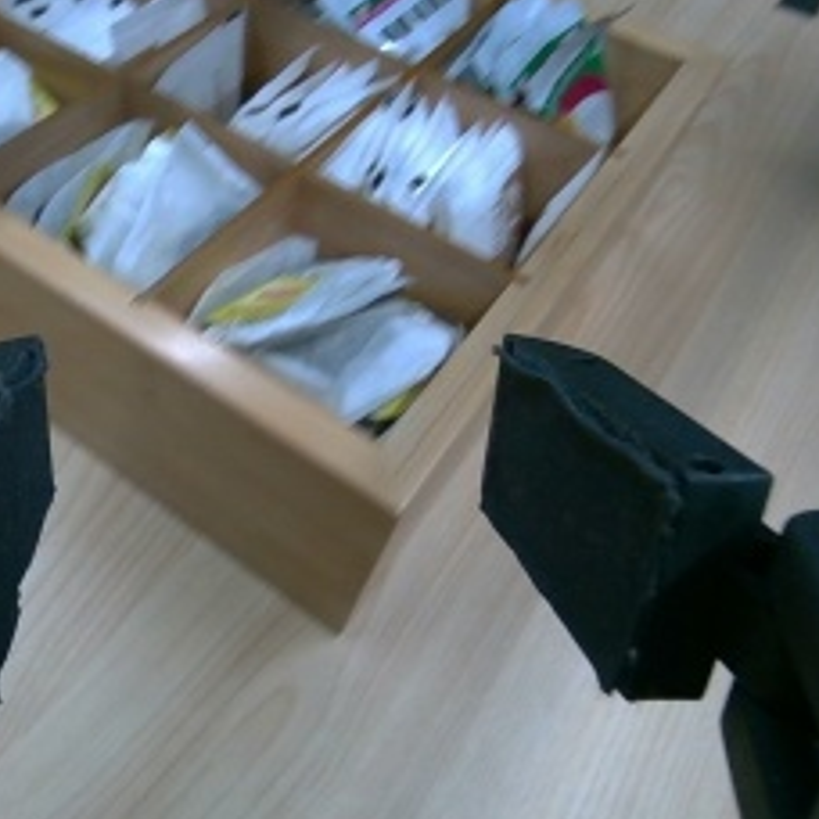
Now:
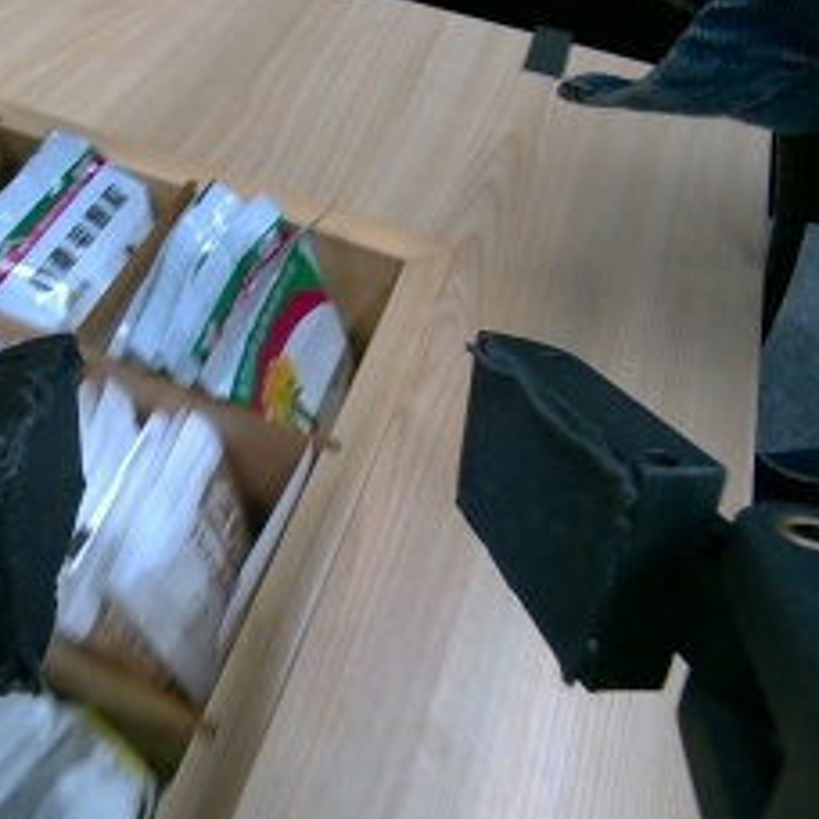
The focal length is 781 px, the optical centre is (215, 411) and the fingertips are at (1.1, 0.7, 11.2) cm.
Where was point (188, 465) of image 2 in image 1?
[499, 157]
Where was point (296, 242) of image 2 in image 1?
[594, 36]
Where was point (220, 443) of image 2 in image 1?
[521, 154]
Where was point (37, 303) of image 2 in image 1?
[384, 49]
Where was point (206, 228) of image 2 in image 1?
[522, 17]
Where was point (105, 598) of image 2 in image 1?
[439, 214]
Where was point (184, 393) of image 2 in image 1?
[502, 110]
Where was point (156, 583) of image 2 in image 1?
[471, 222]
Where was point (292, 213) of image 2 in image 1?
[594, 15]
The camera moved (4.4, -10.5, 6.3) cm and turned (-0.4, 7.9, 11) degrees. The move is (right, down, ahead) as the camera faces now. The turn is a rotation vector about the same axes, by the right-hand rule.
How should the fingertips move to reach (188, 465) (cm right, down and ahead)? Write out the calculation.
In image 1: (499, 157)
Lens distortion: small
With the camera's turn undone = (499, 157) rotated by (0.4, -7.9, -11) degrees = (332, 122)
Parallax in y = 122 − 465 = -343 px
Pixels from centre = 122 − 411 = -289 px
Depth = (focal length × move down − pixels from centre × move ahead) ÷ parallax = (781 × (-10.5) − (-289) × 6.3) ÷ (-343) = (-8200.5 − (-1820.7)) ÷ (-343) = -6379.8 ÷ (-343) = 18.6 cm
Right of the camera = (x − centre x) × depth ÷ focal length = (188 − 215) × 18.6 ÷ 781 = -0.6 cm
Down from the camera = (y − centre y) × depth ÷ focal length = (465 − 411) × 18.6 ÷ 781 = 1.3 cm
Offset = (right, down, depth) − fingertips = (-0.6, 1.3, 18.6) − (1.1, 0.7, 11.2) = (-1.7, 0.6, 7.4) cm
Between the fingers? no
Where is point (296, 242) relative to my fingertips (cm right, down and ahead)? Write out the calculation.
In image 1: (594, 36)
Lens distortion: small
With the camera's turn undone = (594, 36) rotated by (0.4, -7.9, -11) degrees = (397, -5)
Parallax in y = -5 − 242 = -247 px
Pixels from centre = -5 − 411 = -416 px
Depth = (focal length × move down − pixels from centre × move ahead) ÷ parallax = (781 × (-10.5) − (-416) × 6.3) ÷ (-247) = (-8200.5 − (-2620.8)) ÷ (-247) = -5579.7 ÷ (-247) = 22.6 cm
Right of the camera = (x − centre x) × depth ÷ focal length = (296 − 215) × 22.6 ÷ 781 = 2.3 cm
Down from the camera = (y − centre y) × depth ÷ focal length = (242 − 411) × 22.6 ÷ 781 = -4.9 cm
Offset = (right, down, depth) − fingertips = (2.3, -4.9, 22.6) − (1.1, 0.7, 11.2) = (1.2, -5.6, 11.4) cm
Between the fingers? no
